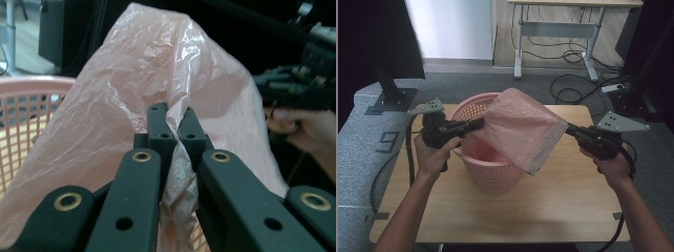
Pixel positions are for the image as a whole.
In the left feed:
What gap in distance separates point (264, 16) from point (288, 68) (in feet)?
2.99

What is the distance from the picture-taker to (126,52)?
174 mm

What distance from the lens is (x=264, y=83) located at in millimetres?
303

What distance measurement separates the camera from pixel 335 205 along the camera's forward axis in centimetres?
5.8

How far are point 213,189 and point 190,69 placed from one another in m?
0.09

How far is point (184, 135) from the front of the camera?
0.09 meters

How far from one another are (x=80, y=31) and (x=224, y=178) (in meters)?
1.81

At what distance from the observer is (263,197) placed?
59 millimetres

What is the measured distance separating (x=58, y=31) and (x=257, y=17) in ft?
4.87

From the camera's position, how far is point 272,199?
0.191 feet

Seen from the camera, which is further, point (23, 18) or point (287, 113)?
point (23, 18)

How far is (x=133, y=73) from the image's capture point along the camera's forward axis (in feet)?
0.54

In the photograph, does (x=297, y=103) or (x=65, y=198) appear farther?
(x=297, y=103)

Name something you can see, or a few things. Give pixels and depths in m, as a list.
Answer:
- pink bag (141, 94): 0.156 m

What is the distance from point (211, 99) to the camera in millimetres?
150

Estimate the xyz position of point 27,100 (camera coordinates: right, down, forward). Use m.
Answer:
(-0.157, -0.029, 0.245)

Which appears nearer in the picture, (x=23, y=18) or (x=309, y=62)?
(x=309, y=62)

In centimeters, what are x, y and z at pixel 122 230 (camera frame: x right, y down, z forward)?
(-1.1, 2.5, 5.3)
